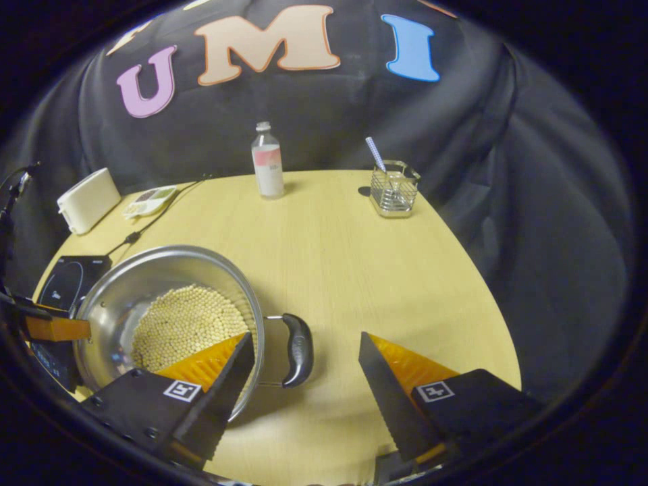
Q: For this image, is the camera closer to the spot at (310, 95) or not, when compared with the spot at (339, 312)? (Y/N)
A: N
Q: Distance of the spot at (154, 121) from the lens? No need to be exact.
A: about 408 mm
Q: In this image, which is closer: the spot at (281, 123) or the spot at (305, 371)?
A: the spot at (305, 371)
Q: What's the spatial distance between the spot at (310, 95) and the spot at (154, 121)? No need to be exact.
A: about 490 mm
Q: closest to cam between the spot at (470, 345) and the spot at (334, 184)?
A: the spot at (470, 345)
